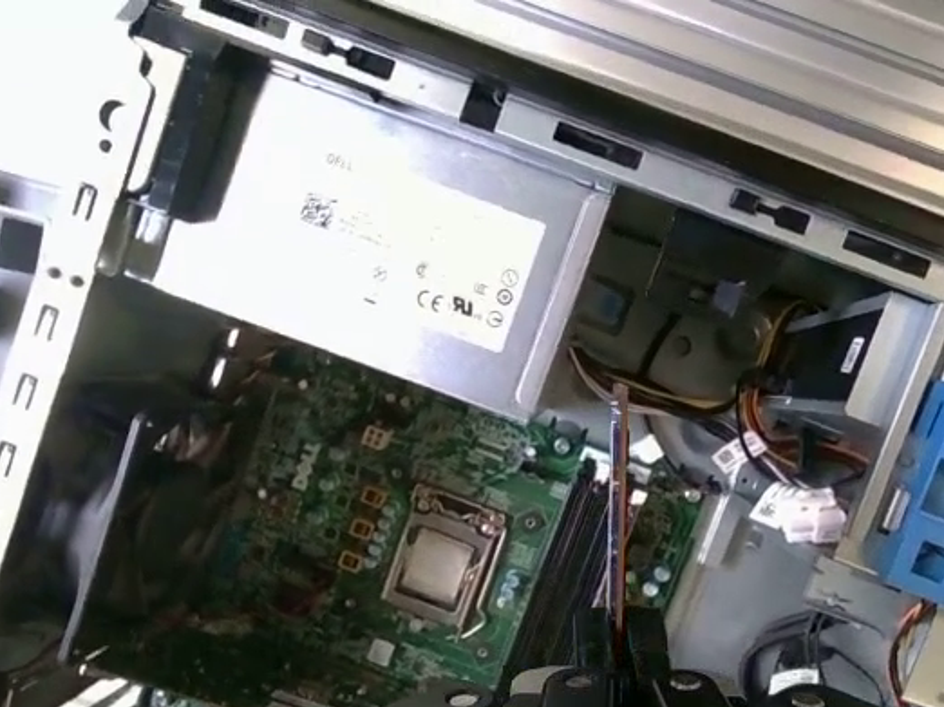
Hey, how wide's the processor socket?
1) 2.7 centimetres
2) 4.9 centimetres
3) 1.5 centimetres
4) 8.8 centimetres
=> 2) 4.9 centimetres
